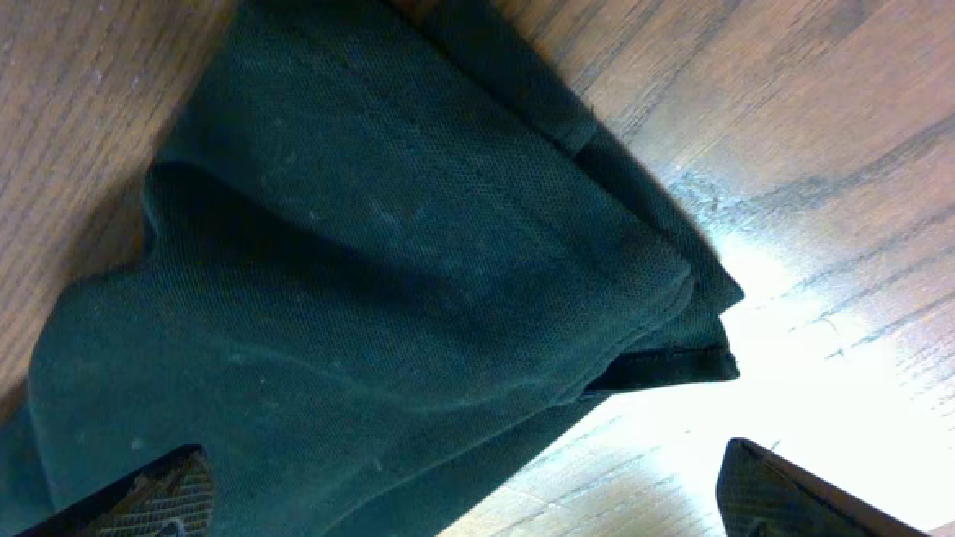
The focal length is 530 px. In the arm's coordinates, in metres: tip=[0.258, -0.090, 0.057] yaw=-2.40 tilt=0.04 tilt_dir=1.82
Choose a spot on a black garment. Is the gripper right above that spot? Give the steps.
Black garment: pixel (426, 271)
Where the gripper would land: (464, 337)
Error right in the picture ≈ -0.011 m
Error up in the picture ≈ 0.015 m
Picture right, in the arm's axes = (cos(yaw), sin(yaw)) = (cos(-2.40), sin(-2.40)) = (-0.737, -0.675)
Picture up, in the arm's axes = (-sin(yaw), cos(yaw)) = (0.675, -0.737)
Move = error right × picture right + error up × picture up = -0.011 × (-0.737, -0.675) + 0.015 × (0.675, -0.737) = (0.018, -0.004) m
New position = tip + move = (0.258, -0.090) + (0.018, -0.004) = (0.276, -0.094) m
Length of the move = √(0.018² + (-0.004)²) = 0.018 m
Lined up (within 0.02 m)? 0.018 < 0.02, so yes
